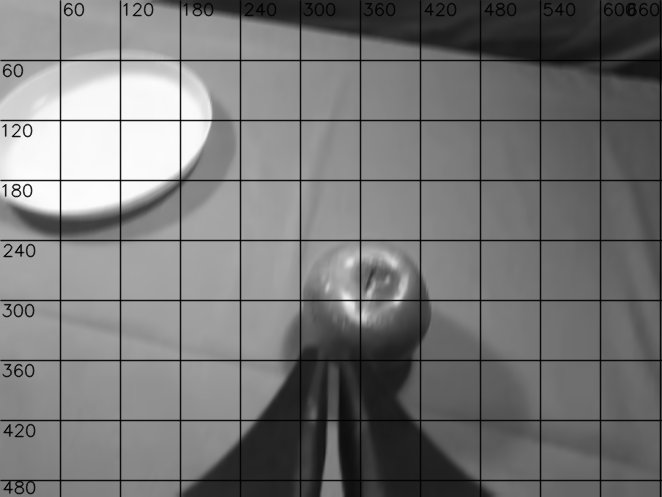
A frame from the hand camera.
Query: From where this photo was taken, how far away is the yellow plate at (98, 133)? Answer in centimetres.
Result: The yellow plate at (98, 133) has a depth from the camera of 44.6 centimetres.
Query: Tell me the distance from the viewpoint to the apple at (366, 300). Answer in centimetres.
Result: The camera is separated from the apple at (366, 300) by 28.3 centimetres.
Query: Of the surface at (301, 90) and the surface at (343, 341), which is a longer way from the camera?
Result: Checking the surface at (301, 90) against the surface at (343, 341), the farther from the camera turns out to be the surface at (301, 90).
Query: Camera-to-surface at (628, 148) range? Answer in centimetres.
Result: The distance between the camera and the surface at (628, 148) comes out to 43.3 centimetres.
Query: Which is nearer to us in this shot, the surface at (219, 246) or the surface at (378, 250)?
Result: Between the surface at (219, 246) and the surface at (378, 250), the lens is nearest to the surface at (378, 250).
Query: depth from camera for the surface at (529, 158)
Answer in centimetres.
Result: Seen from the camera, the surface at (529, 158) lies at a depth of 42.7 centimetres.
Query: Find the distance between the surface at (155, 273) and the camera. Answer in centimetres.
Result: Relative to the camera, the surface at (155, 273) sits at a depth of 37.0 centimetres.
